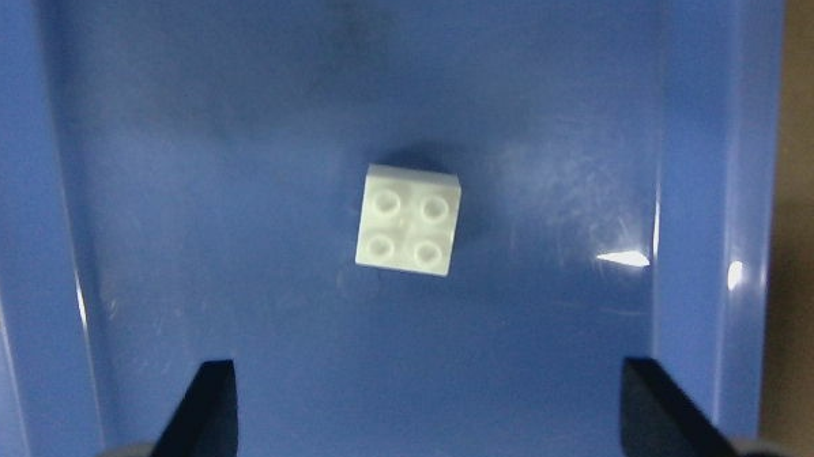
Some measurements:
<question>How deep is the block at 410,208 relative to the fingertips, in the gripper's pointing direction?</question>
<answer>Roughly 9.1 centimeters.</answer>
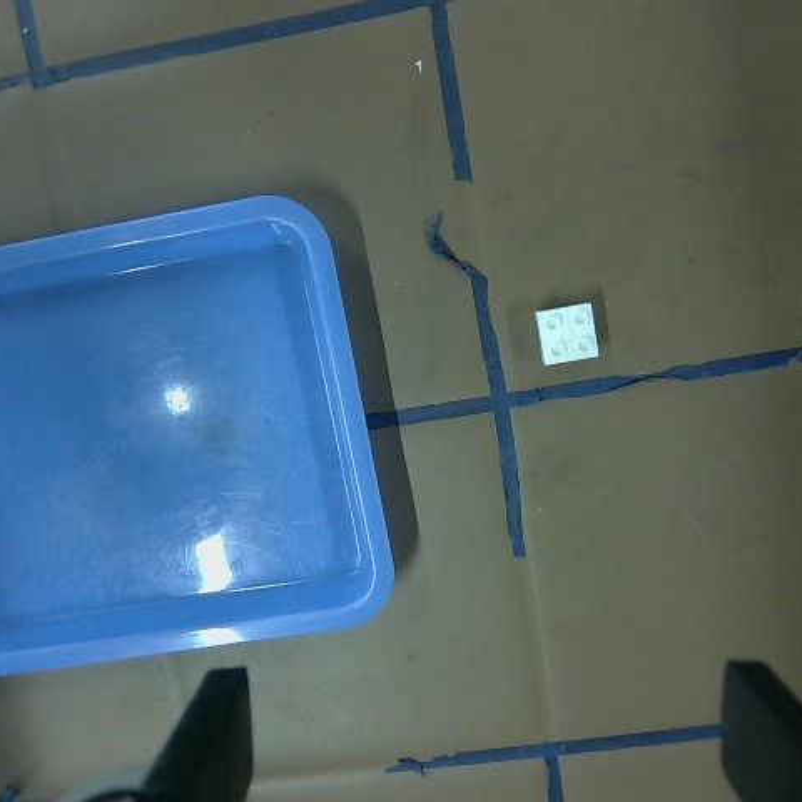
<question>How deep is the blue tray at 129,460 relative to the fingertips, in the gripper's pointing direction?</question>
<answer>Roughly 34.5 centimeters.</answer>
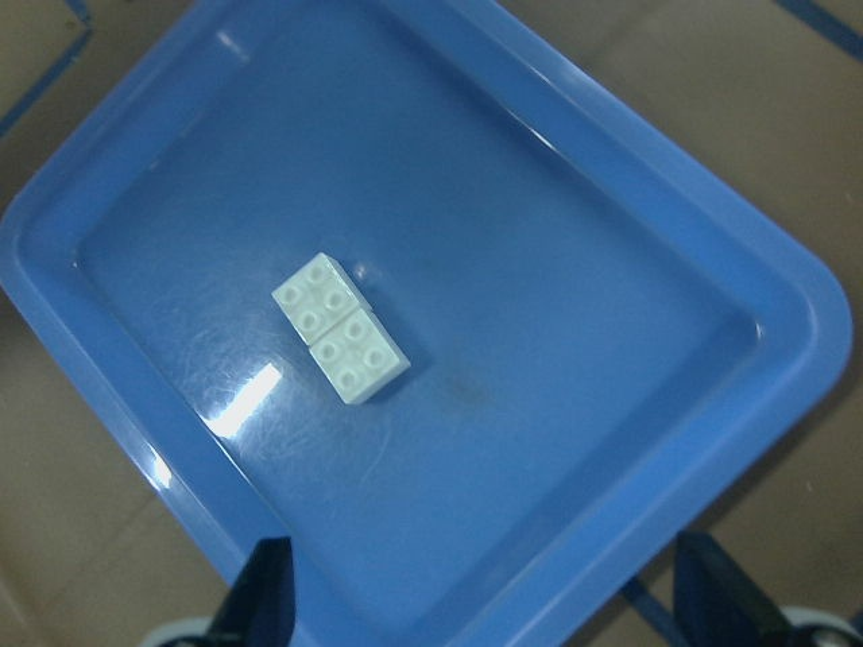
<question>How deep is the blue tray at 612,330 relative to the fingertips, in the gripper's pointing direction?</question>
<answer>Roughly 12.2 centimeters.</answer>
